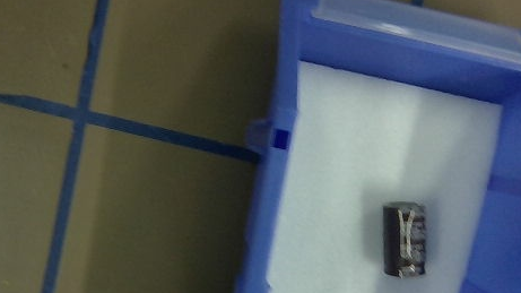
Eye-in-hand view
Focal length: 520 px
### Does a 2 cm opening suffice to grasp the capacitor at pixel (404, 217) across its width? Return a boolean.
False

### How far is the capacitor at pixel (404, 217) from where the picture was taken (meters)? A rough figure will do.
It's 0.41 m away.

